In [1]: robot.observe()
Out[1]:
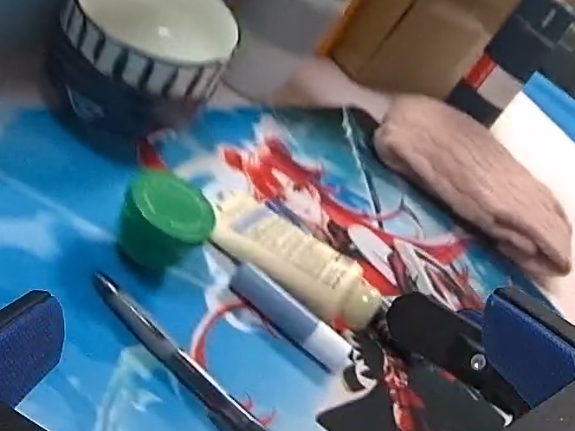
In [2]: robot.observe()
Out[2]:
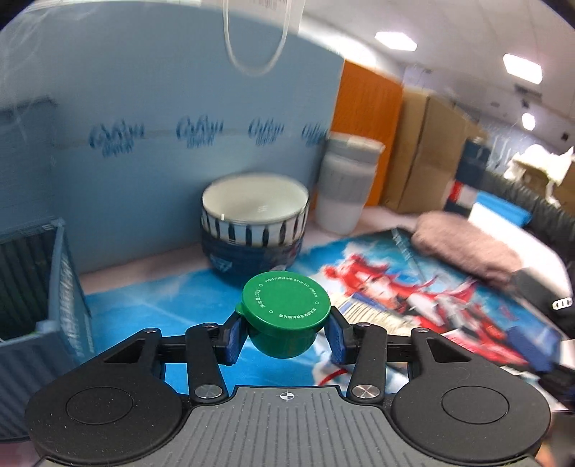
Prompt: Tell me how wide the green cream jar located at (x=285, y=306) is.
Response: ~4.1 centimeters

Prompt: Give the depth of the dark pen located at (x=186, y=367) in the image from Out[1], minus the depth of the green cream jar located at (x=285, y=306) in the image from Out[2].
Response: 16.2 centimeters

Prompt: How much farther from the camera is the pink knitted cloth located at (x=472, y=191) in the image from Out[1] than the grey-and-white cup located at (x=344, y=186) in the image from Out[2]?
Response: 22.2 centimeters

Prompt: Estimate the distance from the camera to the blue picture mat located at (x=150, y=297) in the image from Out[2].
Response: ~22.7 centimeters

